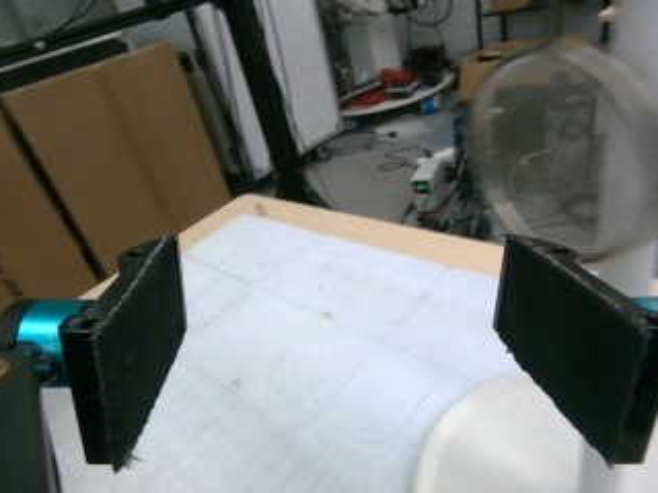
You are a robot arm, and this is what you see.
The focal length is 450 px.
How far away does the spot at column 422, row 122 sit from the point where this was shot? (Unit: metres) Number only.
2.83
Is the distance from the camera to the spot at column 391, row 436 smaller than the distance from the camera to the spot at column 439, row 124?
yes
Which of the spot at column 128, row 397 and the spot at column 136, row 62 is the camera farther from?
spot at column 136, row 62
